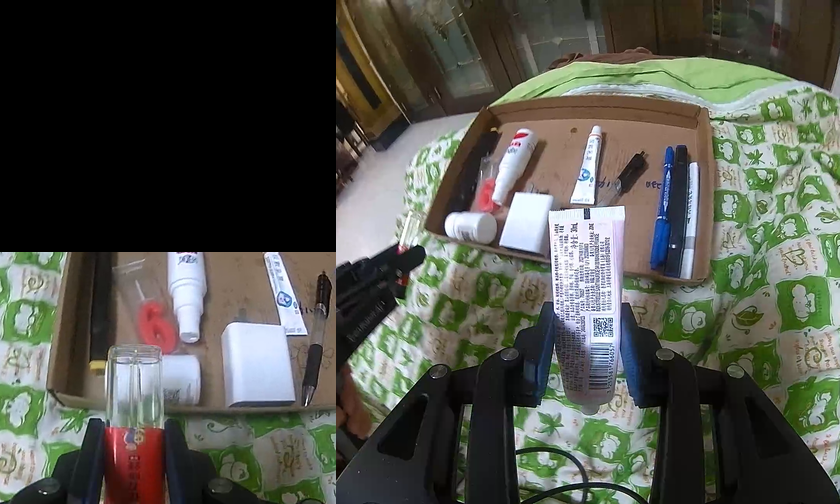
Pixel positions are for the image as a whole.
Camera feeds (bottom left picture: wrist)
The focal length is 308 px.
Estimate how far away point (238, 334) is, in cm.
19.7
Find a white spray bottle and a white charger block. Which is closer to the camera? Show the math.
White spray bottle: pixel (185, 285), depth ≈ 21.7 cm
White charger block: pixel (257, 370), depth ≈ 18.7 cm
Comparison: 18.7 < 21.7
Closer to the camera: white charger block
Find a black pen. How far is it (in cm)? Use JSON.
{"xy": [317, 335], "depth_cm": 22.1}
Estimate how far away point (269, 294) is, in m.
0.25
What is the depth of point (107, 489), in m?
0.10
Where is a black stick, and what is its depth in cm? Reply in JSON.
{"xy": [101, 299], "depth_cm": 23.2}
